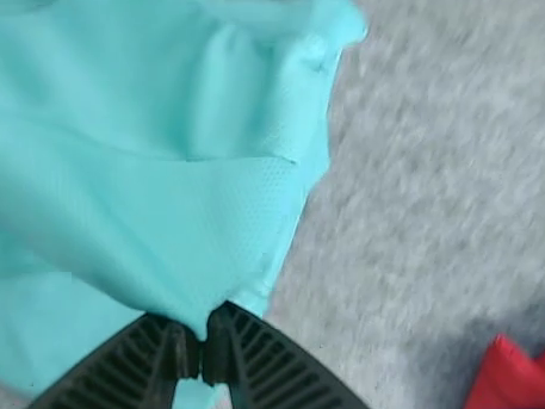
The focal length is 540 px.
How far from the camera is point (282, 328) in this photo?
10.56 inches

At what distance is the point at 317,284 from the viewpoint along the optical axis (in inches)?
10.56

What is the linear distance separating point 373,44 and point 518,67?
0.234 feet

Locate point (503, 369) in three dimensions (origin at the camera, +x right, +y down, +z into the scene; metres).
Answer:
(0.109, 0.077, 0.259)

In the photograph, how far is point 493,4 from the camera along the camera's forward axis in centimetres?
26.6

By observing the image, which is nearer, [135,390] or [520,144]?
[135,390]

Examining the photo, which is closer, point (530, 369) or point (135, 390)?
point (135, 390)

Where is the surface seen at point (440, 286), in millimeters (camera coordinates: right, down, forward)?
(83, 41, 273)

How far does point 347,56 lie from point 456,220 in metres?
0.10

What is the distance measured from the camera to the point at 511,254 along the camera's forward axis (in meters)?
0.27

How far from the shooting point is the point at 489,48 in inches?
10.50

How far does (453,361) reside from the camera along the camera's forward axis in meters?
0.28

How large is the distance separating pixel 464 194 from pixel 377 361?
0.307 ft

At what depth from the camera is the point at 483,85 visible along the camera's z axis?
26.8 centimetres

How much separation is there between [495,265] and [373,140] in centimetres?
8.7

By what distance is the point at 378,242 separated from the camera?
26.9 centimetres

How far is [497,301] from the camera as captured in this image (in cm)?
27.5

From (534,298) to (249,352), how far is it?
21.8 cm

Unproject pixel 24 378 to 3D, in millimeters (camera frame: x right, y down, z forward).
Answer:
(-106, 74, 228)
